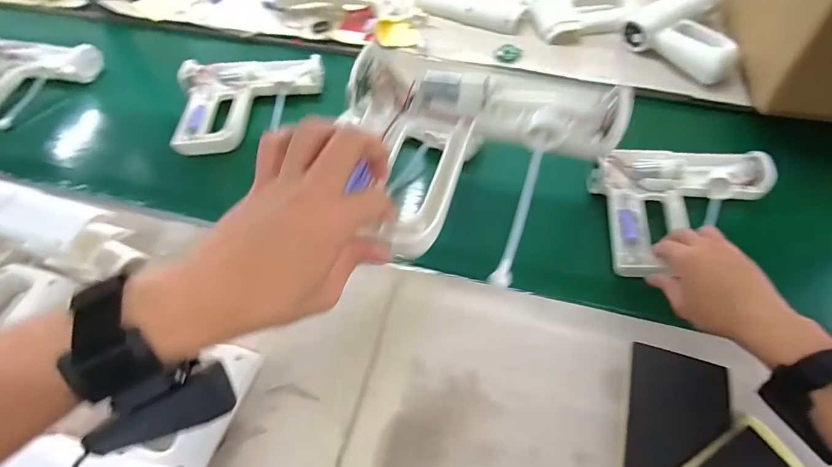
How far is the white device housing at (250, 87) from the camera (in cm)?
67.2
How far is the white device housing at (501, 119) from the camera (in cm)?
34.2
